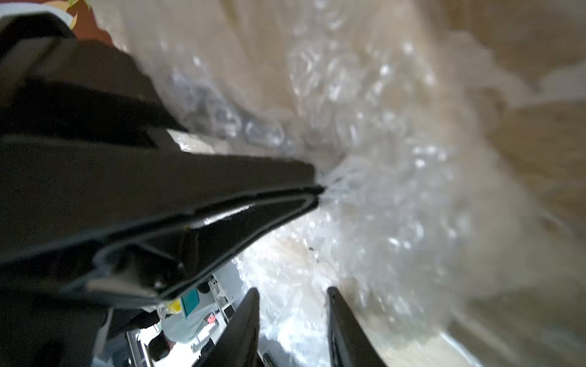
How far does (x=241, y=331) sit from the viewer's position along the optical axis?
69mm

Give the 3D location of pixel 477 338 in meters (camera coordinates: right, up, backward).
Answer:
(0.065, -0.050, -0.071)

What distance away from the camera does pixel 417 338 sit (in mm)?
90

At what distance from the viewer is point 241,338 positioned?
6.6cm

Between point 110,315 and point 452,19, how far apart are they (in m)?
0.12

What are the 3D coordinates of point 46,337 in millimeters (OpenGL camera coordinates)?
(-57, -34, -48)

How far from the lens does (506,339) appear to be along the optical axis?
6.4 centimetres

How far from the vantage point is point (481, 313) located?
0.07 meters

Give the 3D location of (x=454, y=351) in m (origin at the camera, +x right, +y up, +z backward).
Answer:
(0.064, -0.062, -0.081)

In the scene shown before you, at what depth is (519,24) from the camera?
39 mm

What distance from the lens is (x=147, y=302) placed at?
0.224 ft

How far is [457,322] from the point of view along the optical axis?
0.245 ft

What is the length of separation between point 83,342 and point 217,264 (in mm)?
37

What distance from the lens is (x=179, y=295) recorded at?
7.2 cm

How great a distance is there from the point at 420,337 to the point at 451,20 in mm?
107
